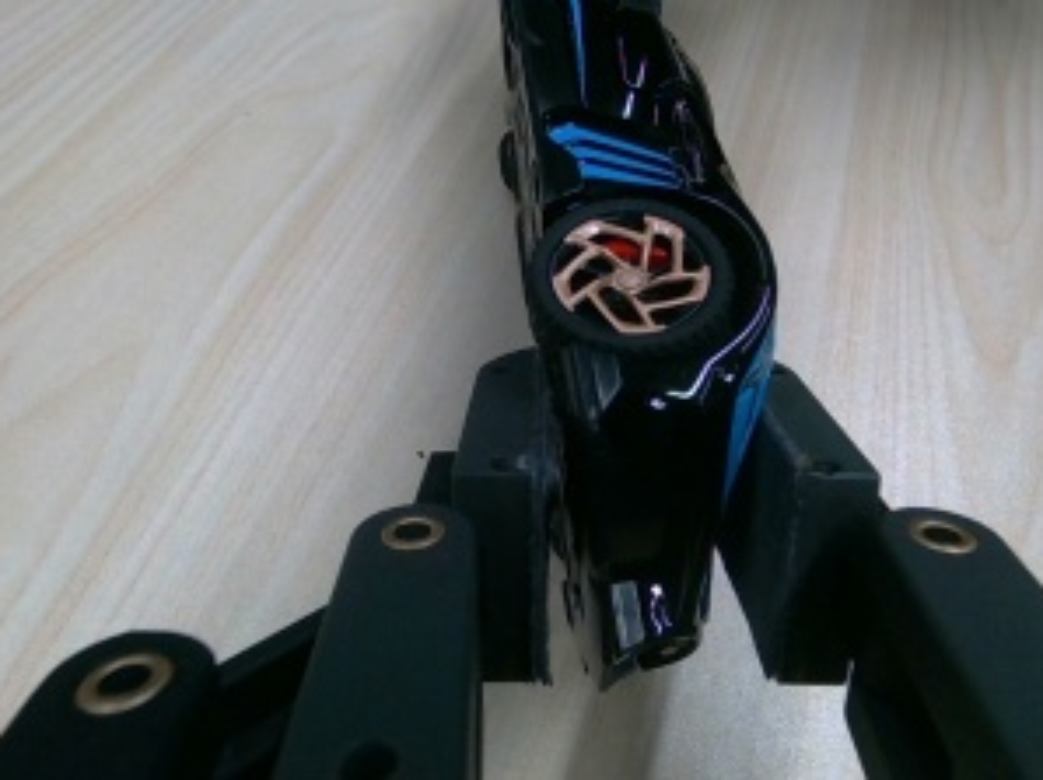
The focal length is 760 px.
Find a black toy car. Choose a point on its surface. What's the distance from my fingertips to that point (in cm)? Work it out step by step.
Where the fingertips would meet: at (628, 411), depth ≈ 11.4 cm
Black toy car: at (642, 246), depth ≈ 7.6 cm
Forward = object depth - fingertip depth = 7.6 - 11.4 = -3.8 cm
Right of the fingertips ≈ -0.2 cm
Down from the fingertips ≈ -1.9 cm
Total distance = √(forward² + right² + down²) = √((-3.8)² + (-0.2)² + (-1.9)²) = 4.3 cm
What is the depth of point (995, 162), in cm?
19.3
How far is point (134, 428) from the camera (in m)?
0.142
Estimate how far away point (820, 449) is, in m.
0.073
